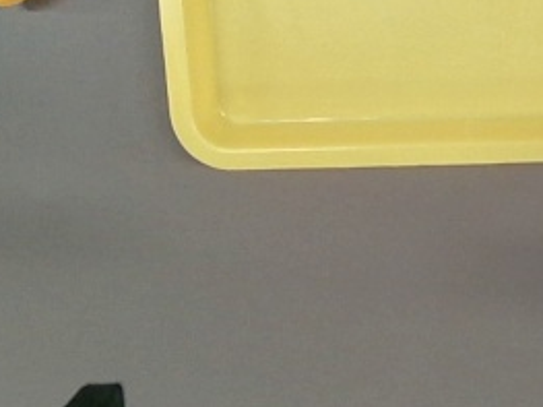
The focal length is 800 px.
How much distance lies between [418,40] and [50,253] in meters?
0.297

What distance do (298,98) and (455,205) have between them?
127 millimetres

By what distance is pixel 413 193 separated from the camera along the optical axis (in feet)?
1.747

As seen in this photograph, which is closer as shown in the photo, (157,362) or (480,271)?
(480,271)

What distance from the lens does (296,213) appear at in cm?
55.4

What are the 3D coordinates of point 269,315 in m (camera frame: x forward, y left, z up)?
(0.581, -0.001, -0.077)

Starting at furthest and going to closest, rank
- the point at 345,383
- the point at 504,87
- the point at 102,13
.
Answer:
the point at 345,383 > the point at 102,13 > the point at 504,87

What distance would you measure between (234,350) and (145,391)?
2.94 inches

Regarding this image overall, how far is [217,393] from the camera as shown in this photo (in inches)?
23.93

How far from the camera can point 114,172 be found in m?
0.571

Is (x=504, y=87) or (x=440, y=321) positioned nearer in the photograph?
(x=504, y=87)

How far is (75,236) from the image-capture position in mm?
592

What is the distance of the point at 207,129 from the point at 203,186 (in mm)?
49

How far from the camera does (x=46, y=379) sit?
2.071 feet

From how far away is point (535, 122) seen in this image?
0.500 metres

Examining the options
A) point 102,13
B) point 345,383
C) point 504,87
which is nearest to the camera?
point 504,87

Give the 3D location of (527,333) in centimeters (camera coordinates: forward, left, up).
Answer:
(54.7, -17.8, -9.1)

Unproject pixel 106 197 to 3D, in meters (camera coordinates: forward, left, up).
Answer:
(0.578, 0.110, 0.006)

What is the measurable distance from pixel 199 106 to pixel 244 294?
0.139 meters

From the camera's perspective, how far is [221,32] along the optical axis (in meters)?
0.525

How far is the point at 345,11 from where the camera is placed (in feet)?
1.655

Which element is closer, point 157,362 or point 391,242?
point 391,242

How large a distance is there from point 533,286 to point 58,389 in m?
0.351
